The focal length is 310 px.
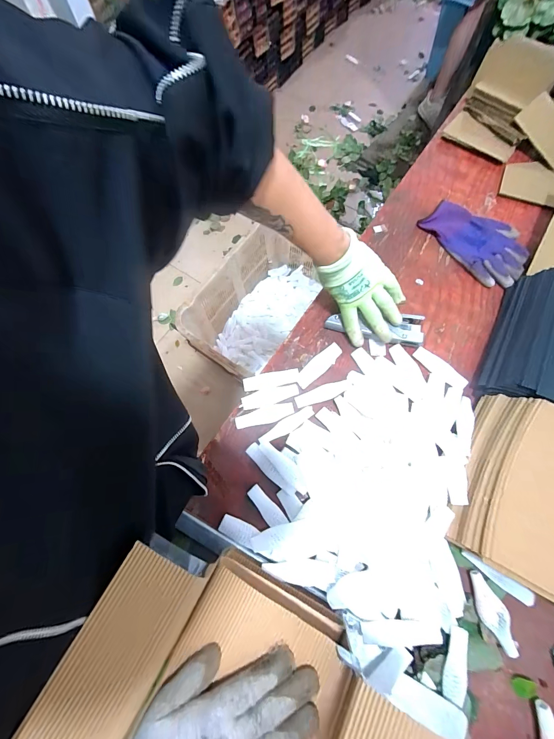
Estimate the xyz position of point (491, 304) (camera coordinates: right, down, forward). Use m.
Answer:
(0.371, -0.113, 0.533)

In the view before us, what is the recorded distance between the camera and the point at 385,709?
0.737 feet

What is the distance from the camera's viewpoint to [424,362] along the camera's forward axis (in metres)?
0.491

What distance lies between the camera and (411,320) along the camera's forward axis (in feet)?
1.643

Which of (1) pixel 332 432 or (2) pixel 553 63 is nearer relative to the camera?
(1) pixel 332 432

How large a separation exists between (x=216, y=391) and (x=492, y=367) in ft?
3.656

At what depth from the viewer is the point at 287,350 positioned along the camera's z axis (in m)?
0.517

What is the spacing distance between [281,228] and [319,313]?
21.6 cm

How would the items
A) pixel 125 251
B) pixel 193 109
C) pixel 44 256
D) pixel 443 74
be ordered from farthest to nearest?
pixel 443 74
pixel 125 251
pixel 193 109
pixel 44 256

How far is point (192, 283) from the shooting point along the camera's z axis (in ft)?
5.110

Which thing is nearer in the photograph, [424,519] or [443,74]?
[424,519]

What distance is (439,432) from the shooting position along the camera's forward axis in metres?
0.446

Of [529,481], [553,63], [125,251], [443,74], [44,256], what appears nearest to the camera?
[44,256]

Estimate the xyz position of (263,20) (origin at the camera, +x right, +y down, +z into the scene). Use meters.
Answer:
(-0.069, -1.843, 1.628)

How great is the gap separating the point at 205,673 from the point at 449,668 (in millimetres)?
297

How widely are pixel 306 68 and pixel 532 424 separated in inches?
107.23

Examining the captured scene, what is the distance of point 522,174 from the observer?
625mm

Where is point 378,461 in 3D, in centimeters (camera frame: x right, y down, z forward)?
(14.5, 13.1, 44.2)

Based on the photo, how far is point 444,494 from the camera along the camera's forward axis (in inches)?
16.05

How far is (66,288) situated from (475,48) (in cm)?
144.5

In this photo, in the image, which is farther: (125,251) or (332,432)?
(332,432)

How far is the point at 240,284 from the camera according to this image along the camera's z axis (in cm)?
131.4

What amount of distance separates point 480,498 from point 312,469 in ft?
0.695
